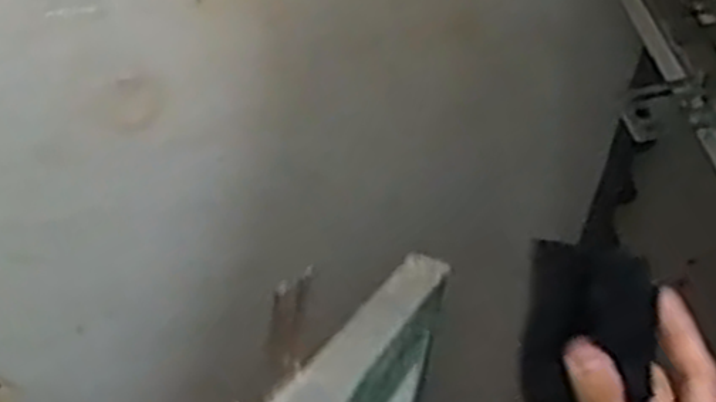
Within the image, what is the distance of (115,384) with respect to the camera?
1.375m

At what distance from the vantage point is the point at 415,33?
3.629ft

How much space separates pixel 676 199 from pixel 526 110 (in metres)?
0.398

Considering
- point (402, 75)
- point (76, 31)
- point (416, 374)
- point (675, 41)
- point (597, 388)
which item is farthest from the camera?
point (402, 75)

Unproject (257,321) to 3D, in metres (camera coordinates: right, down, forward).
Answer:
(-0.119, 0.144, 1.309)

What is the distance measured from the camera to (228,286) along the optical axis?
1.271m

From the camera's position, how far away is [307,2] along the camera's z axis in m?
1.054

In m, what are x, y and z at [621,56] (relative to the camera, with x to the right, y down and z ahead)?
(0.268, -0.146, 1.136)

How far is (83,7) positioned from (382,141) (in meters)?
0.355

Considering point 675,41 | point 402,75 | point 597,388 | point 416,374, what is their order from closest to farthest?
point 597,388
point 416,374
point 675,41
point 402,75

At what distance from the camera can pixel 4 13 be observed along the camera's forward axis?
966mm

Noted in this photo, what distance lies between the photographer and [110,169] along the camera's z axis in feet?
3.676

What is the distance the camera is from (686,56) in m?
0.848

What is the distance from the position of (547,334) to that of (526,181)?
73.6 cm

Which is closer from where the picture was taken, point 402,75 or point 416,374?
point 416,374

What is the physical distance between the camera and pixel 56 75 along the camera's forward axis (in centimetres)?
102.9

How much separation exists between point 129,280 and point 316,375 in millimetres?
803

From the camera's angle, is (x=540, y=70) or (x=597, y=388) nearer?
(x=597, y=388)

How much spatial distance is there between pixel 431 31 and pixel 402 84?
2.74 inches

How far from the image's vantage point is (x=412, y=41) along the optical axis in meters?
1.116

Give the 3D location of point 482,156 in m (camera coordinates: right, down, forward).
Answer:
(0.137, -0.047, 1.218)

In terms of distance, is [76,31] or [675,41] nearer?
[675,41]

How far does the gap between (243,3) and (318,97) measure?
0.146 m
